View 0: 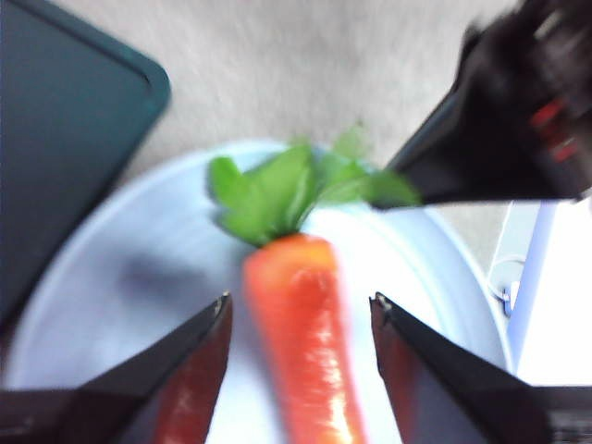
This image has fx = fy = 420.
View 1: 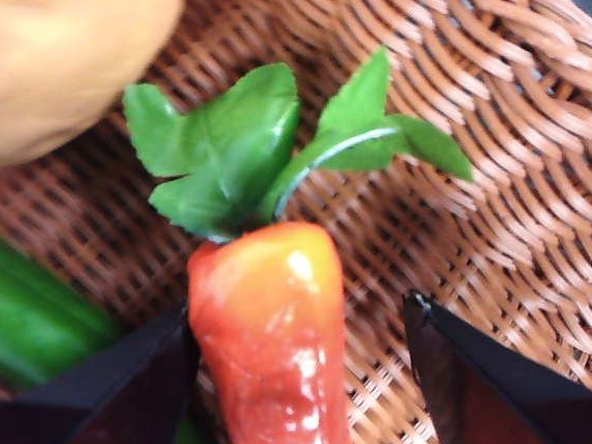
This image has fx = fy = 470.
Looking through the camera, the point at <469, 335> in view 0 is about 27 centimetres away.
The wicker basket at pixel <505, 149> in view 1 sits 12 centimetres from the camera.
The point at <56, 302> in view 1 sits 12 centimetres from the camera.
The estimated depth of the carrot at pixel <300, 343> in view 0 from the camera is 11 centimetres.
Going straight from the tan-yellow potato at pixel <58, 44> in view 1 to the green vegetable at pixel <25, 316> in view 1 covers 7 centimetres.
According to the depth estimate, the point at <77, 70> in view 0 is 26 centimetres from the camera.
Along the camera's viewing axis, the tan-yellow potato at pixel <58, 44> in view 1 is 10 centimetres out.
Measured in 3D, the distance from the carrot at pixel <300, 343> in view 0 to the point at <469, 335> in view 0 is 19 centimetres.
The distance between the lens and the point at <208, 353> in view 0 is 10 centimetres.
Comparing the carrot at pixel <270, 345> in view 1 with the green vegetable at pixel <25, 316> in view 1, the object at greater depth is the green vegetable.
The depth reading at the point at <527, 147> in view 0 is 14 centimetres.
